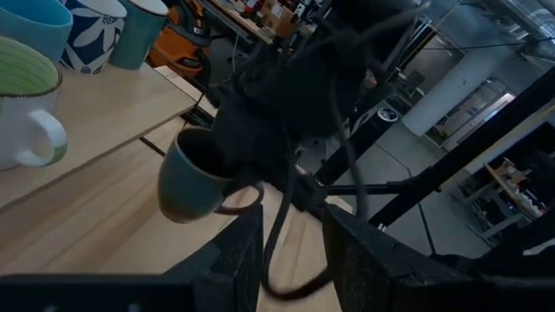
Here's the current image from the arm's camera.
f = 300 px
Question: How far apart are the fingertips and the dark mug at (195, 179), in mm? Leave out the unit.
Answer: 265

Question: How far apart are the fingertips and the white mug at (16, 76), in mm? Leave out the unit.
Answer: 307

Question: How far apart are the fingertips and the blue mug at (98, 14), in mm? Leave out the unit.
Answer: 425

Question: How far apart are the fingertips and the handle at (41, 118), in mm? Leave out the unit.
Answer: 248

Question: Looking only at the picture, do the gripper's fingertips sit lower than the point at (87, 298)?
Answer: no

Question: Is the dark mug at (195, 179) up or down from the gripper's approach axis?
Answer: down

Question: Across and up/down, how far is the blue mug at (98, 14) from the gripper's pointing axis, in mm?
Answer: left: 235; up: 114

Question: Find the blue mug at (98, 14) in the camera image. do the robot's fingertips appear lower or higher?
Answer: lower

